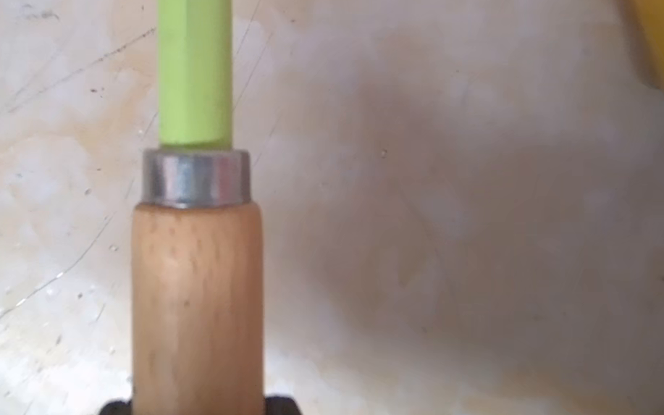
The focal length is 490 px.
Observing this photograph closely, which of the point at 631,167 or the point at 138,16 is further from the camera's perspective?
the point at 631,167

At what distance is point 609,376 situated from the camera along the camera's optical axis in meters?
0.188

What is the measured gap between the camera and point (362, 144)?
17.3 cm

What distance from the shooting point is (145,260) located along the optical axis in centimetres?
6.9

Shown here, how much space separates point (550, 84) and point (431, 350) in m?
0.090

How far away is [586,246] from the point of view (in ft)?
0.610

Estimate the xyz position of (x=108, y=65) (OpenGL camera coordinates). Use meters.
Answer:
(-0.078, 0.047, -0.156)

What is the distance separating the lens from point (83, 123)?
0.155m

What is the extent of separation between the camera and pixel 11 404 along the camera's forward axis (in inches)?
6.04

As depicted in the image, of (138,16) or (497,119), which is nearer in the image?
(138,16)

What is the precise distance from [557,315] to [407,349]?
0.157ft

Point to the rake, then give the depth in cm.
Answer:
(195, 51), 7.2 cm

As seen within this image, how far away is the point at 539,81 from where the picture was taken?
182 millimetres

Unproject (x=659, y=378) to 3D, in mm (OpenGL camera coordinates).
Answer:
(96, -48, -190)

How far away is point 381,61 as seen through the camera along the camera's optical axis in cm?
17.3

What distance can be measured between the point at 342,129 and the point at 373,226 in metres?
0.032

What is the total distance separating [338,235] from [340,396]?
5.0 cm

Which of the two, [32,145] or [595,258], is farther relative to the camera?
[595,258]
